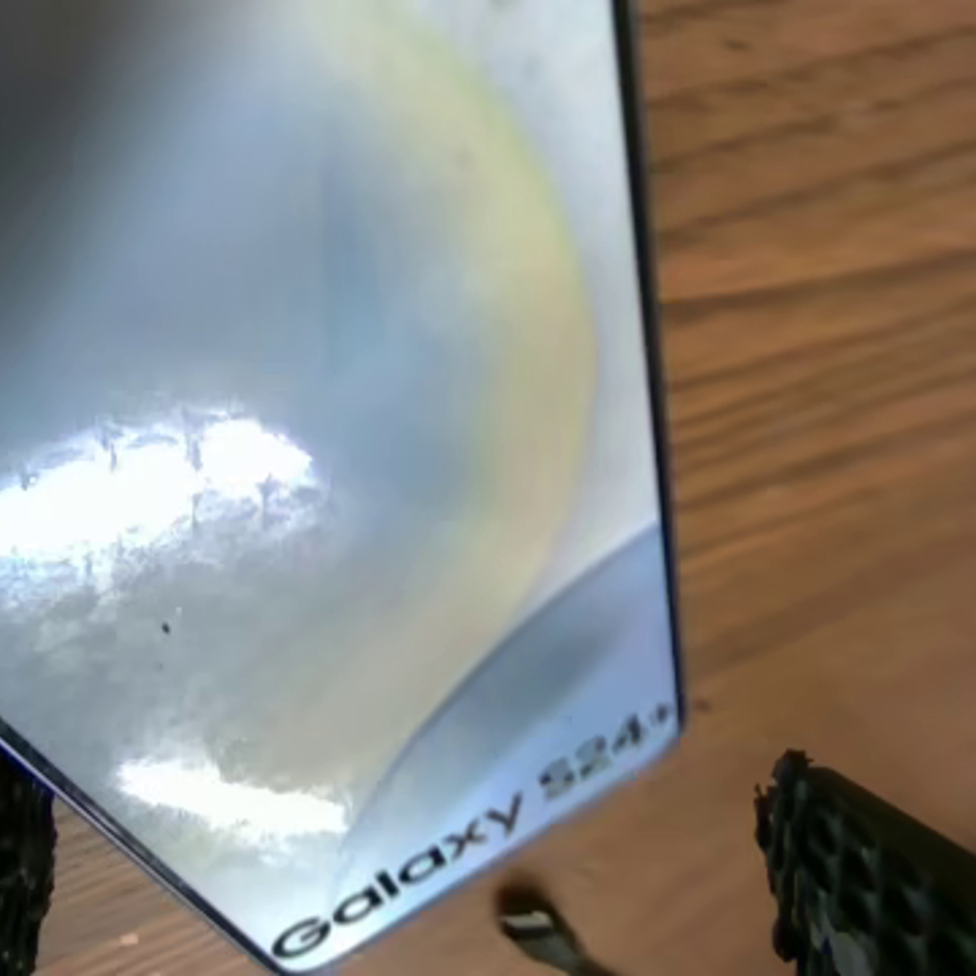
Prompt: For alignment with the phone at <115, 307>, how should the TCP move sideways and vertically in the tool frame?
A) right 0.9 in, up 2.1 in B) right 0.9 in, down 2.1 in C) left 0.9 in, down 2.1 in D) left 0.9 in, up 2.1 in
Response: D)

